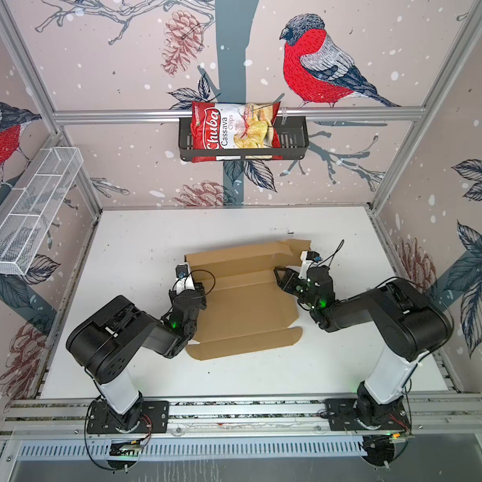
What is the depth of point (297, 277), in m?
0.88
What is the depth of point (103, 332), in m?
0.49
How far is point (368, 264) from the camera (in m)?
1.05
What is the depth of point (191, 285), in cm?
82.1
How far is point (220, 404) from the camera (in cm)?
77.7
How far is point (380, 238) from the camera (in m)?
1.15
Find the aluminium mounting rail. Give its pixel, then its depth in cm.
(241, 415), 76.1 cm
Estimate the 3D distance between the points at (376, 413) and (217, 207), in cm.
88.2
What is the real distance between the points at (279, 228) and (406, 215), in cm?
47.7
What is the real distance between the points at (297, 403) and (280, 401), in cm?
4.4
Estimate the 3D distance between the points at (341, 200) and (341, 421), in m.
0.83
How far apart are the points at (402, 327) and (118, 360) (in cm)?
47.2
